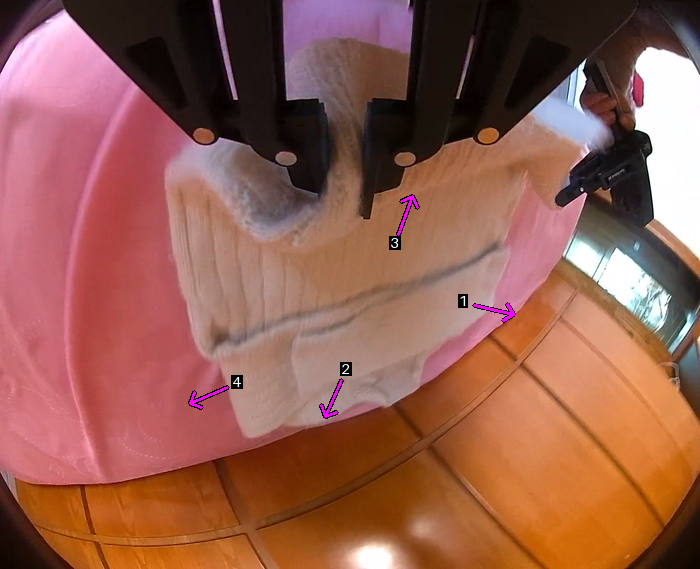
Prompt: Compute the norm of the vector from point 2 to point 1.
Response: ~0.718 meters.

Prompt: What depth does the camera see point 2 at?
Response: ~0.303 meters.

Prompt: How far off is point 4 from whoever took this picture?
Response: ~0.231 meters.

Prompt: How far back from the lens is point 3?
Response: ~0.229 meters.

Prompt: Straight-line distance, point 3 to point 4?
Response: ~0.312 meters.

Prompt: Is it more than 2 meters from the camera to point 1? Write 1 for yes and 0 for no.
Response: 0

